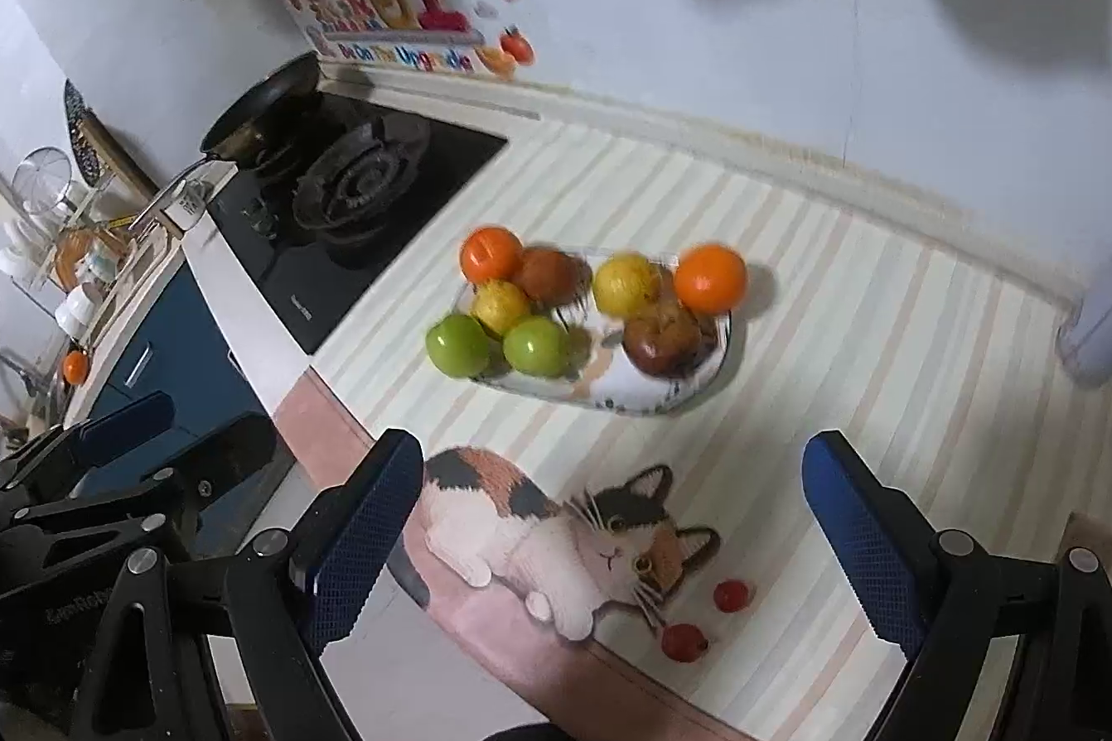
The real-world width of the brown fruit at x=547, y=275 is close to 2.4 in.
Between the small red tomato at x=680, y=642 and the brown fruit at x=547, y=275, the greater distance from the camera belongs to the brown fruit.
